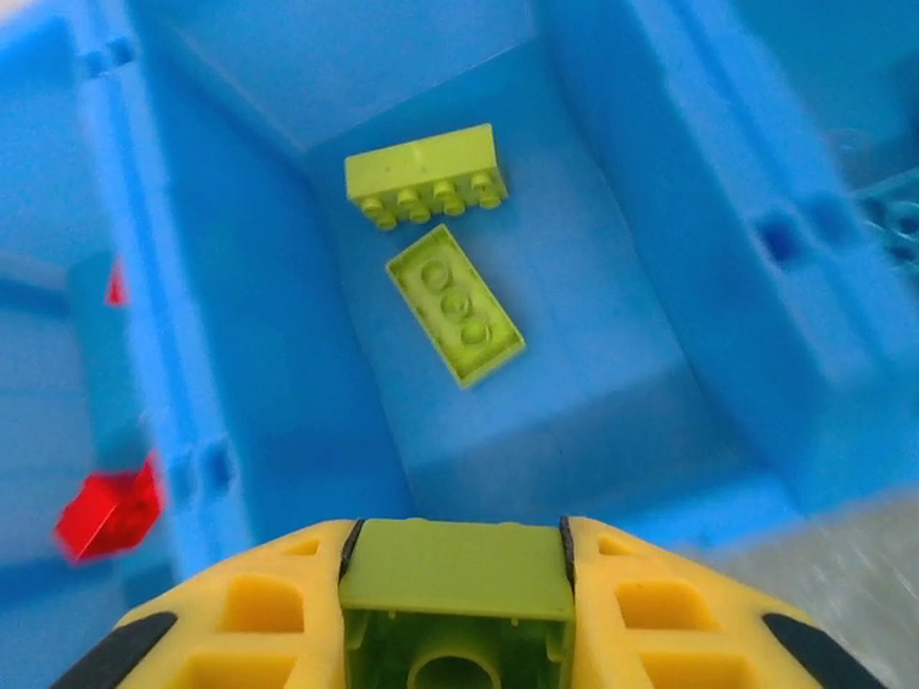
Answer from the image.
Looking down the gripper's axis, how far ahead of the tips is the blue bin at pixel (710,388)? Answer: 10.9cm.
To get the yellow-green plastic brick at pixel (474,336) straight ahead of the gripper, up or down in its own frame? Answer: Down.
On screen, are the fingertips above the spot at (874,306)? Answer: No.
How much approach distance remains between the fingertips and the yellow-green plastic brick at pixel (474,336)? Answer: 14.0cm.
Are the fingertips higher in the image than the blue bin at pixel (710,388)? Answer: No.
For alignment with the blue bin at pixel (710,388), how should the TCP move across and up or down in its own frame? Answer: 9.0cm to the right, then 3.4cm down.
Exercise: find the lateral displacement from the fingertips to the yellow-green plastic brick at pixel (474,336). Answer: 0.3cm to the right.
